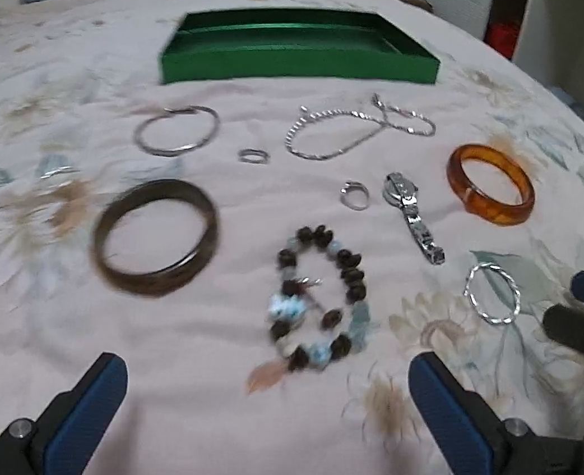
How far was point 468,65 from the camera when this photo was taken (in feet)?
1.318

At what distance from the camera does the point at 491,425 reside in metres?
0.065

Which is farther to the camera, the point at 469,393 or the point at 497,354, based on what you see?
the point at 497,354

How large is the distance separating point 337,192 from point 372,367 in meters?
0.112

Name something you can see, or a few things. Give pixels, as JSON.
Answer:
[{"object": "twisted silver bangle", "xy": [491, 292]}, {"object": "thin silver bangle", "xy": [175, 130]}]

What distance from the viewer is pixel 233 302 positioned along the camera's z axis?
0.527ft

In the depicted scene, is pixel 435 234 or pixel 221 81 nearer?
pixel 435 234

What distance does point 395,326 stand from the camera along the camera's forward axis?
15.8cm

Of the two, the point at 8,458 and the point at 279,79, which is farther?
the point at 279,79

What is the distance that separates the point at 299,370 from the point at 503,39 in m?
1.687

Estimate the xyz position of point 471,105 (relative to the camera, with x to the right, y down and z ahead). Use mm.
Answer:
(193, -142, 313)

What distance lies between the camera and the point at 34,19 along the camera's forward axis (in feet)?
2.767

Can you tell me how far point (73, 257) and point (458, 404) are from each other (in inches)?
7.66

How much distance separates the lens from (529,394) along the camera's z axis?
0.133 metres

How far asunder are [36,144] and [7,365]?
0.212 m

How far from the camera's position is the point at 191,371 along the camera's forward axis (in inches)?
5.38

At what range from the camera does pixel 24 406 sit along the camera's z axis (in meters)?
0.112

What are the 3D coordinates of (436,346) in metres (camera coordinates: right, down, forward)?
(0.071, 0.052, 0.151)
